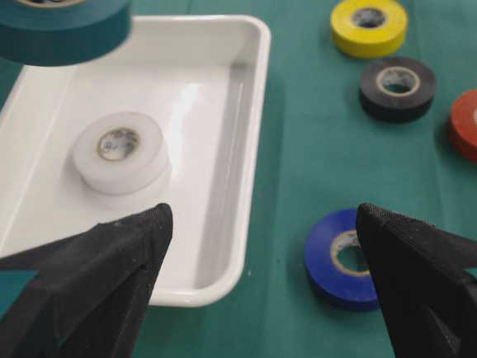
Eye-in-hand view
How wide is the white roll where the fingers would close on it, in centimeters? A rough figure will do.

I'd put it at 7 cm.

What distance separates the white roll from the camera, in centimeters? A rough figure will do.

It's roughly 45 cm from the lens.

